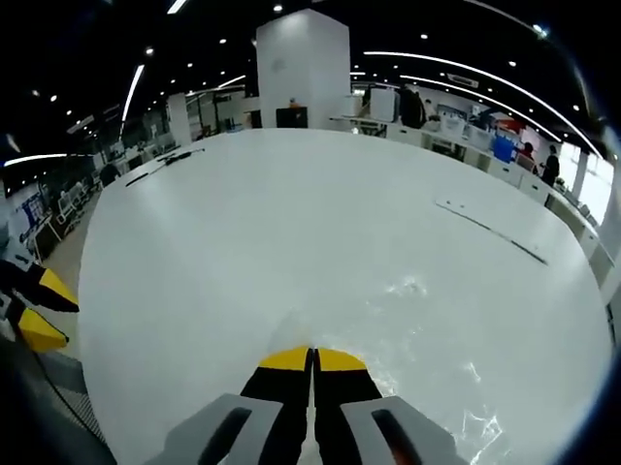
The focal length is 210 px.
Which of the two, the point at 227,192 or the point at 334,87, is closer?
the point at 227,192

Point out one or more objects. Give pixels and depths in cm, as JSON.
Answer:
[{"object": "white table", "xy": [243, 242], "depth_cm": 25.1}]

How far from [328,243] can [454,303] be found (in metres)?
0.162

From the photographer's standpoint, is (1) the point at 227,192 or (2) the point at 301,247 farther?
(1) the point at 227,192

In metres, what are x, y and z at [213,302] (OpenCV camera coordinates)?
(-0.096, 0.057, 0.179)

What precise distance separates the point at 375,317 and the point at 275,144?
0.759m

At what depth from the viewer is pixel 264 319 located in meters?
0.167

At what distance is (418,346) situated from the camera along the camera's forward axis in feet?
0.457

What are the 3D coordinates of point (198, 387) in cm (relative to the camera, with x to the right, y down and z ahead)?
(-8.8, 11.2, 11.2)

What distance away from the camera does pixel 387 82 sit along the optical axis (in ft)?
11.497

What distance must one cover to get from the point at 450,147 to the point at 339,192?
140.59 inches

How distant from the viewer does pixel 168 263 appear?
22.2cm

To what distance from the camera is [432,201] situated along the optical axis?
0.341m

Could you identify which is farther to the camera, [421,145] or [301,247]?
[421,145]

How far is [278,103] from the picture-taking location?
5.894 feet

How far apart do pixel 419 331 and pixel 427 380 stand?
4.6 centimetres

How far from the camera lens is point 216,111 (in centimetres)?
392.7

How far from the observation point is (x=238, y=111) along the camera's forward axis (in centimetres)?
406.4
